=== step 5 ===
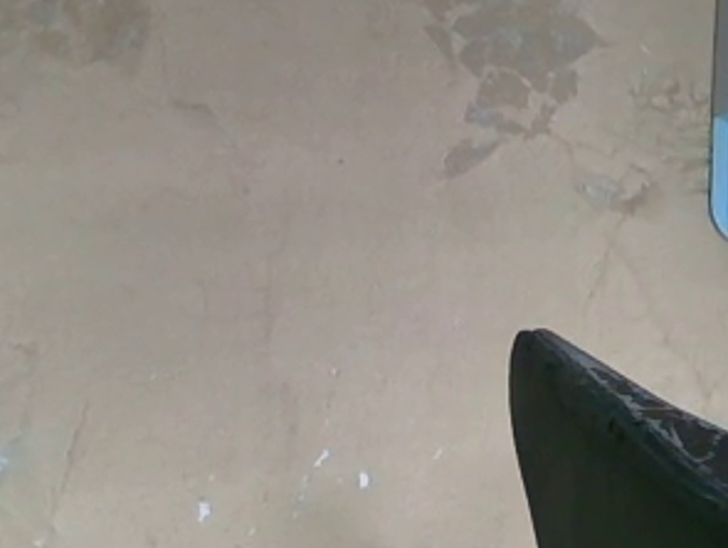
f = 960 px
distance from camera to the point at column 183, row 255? 15.3 in
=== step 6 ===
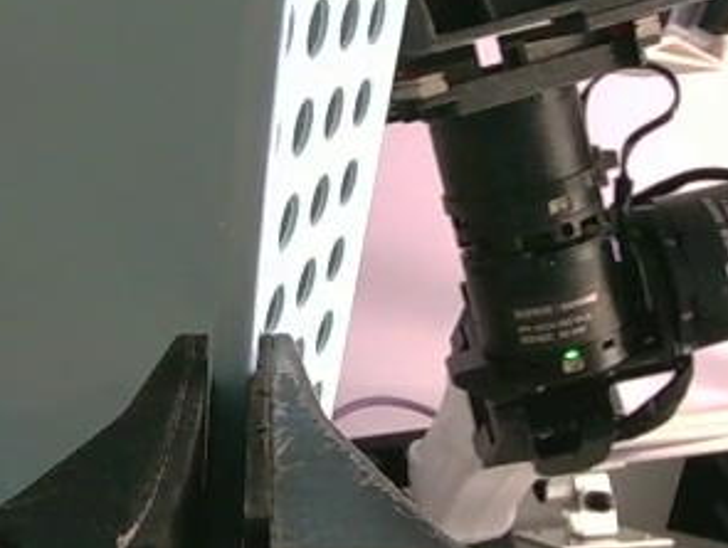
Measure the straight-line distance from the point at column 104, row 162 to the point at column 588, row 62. 7.3 in
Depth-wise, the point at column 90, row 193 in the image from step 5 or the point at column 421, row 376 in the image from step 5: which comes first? the point at column 90, row 193 in the image from step 5
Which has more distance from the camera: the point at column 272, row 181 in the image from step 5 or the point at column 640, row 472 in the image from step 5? the point at column 272, row 181 in the image from step 5
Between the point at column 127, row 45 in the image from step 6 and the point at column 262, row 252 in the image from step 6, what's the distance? 3.9 in
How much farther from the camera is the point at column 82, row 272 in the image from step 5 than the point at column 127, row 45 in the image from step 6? 6.7 in
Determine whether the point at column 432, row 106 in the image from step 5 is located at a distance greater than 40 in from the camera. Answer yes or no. no
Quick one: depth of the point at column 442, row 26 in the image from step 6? 11.7 in
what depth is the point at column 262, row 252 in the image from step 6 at 4.8 in
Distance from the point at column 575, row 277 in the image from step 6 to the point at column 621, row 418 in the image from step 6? 3.2 in
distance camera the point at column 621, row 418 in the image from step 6 15.9 in
